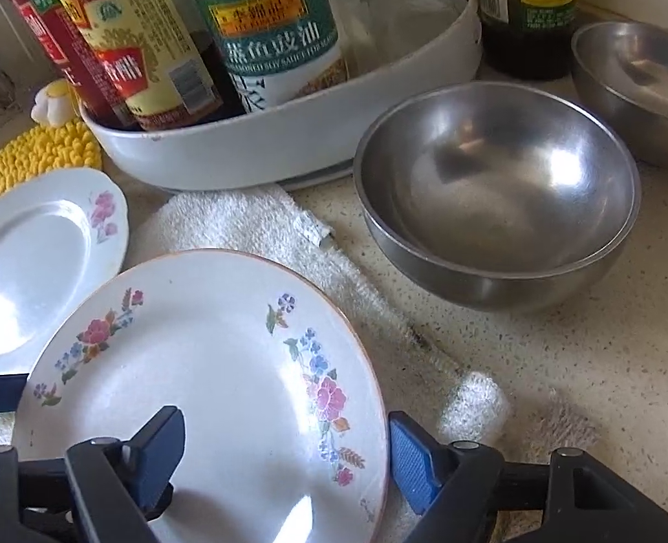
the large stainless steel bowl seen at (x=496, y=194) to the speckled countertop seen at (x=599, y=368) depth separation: 30 millimetres
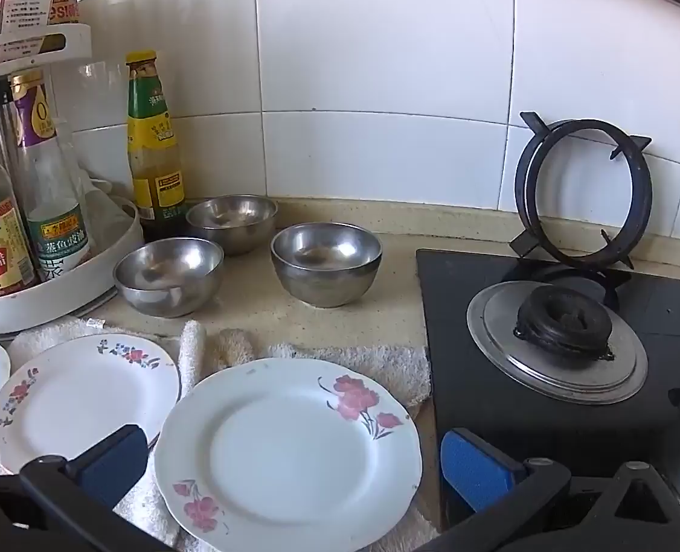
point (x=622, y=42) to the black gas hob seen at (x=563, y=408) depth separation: 137 millimetres
